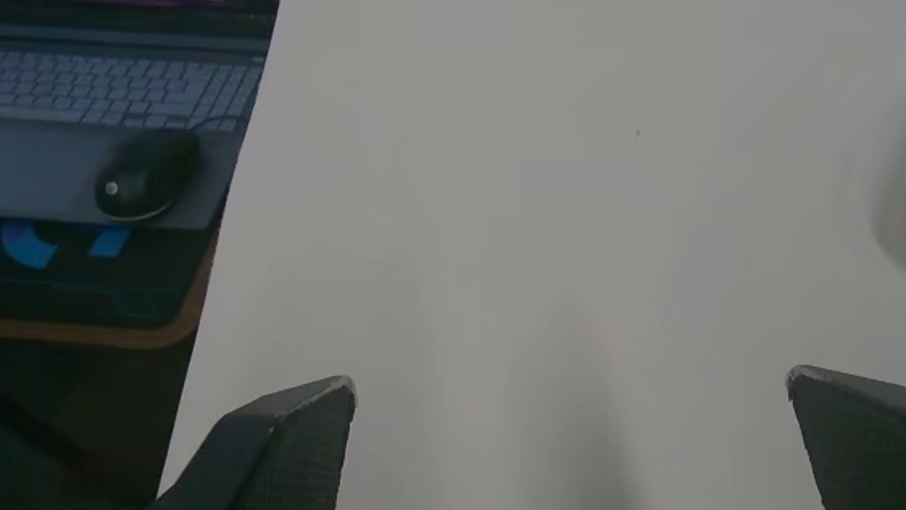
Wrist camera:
| width of the mouse @ [152, 167] in scene | 56 mm. |
| the mouse @ [152, 167] z-depth | 448 mm. |
